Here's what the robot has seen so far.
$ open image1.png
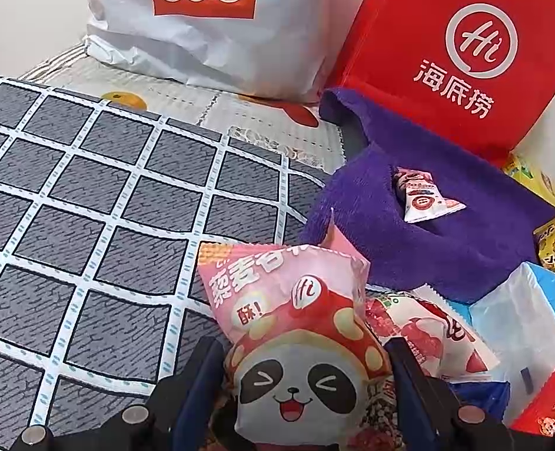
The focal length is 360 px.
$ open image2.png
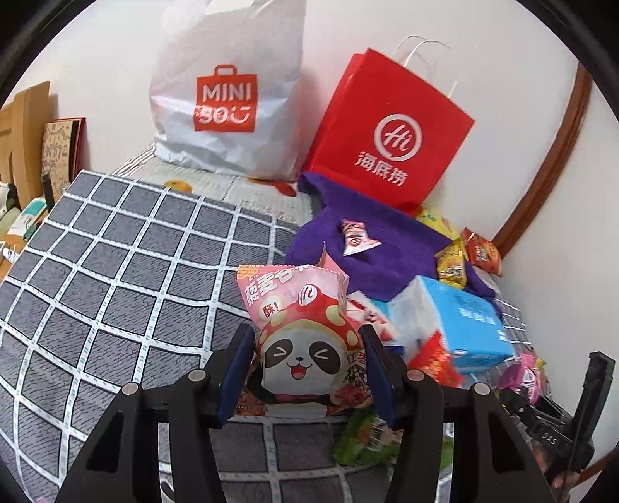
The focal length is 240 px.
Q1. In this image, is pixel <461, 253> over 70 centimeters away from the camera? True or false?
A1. false

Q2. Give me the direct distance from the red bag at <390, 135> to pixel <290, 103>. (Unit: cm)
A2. 17.4

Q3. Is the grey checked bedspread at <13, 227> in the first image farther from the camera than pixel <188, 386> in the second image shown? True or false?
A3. true

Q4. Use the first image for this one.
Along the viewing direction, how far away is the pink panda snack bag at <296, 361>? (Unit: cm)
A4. 9.4

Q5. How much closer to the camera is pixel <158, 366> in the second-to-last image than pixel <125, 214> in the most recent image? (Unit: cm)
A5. 6.3

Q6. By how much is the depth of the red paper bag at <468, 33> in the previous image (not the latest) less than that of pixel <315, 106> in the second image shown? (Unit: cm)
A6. 8.9

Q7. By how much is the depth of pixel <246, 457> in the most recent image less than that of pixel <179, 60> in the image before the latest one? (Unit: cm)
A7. 20.2

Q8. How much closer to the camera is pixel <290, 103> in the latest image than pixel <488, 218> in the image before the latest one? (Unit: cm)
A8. 6.0

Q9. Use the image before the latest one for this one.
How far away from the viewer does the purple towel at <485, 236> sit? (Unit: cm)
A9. 28.5

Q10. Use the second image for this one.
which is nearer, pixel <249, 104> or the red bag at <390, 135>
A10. pixel <249, 104>

